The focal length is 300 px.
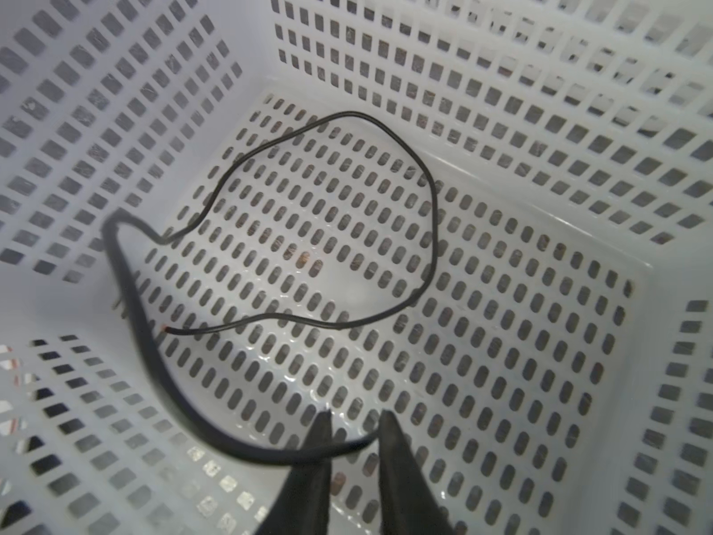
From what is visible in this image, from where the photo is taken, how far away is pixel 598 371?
0.156 metres

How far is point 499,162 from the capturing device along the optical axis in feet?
0.557

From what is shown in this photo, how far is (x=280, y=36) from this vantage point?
186 millimetres

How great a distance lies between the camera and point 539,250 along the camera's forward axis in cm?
17.0

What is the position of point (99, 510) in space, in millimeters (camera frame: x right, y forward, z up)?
(-92, 110, -82)

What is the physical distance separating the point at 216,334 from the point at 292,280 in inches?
2.03

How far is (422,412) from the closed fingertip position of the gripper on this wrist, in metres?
0.074

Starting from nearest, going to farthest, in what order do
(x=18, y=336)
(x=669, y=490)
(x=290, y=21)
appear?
(x=669, y=490) < (x=18, y=336) < (x=290, y=21)

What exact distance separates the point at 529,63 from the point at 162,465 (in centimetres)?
23.2

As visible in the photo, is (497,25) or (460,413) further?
(460,413)

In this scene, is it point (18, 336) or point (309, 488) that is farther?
point (18, 336)

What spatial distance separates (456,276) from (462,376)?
5.0cm

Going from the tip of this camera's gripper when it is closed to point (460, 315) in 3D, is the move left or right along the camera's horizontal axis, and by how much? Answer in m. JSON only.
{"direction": "right", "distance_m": 0.058}

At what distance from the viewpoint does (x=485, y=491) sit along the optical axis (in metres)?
0.147

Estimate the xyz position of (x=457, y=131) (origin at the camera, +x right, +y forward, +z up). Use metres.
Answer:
(0.058, 0.169, 0.073)

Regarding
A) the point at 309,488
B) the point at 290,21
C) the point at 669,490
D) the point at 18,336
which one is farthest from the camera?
the point at 290,21

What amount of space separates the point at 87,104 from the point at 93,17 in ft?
0.120

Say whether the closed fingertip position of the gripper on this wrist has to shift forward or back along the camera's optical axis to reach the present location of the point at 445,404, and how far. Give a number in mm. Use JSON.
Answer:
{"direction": "forward", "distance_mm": 60}

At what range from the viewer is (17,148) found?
0.437 ft

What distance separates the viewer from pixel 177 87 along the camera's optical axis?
0.571ft

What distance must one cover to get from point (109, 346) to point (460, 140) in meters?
0.230

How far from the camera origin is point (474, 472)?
149mm

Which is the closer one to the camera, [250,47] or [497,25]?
[497,25]

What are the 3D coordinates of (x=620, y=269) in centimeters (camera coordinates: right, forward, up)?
(14.4, 16.5, -0.1)

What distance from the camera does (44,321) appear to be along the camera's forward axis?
15.8cm

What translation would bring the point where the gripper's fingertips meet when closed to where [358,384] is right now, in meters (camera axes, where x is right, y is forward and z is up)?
(0.003, 0.065, -0.010)

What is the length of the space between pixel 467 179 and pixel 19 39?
0.722 feet
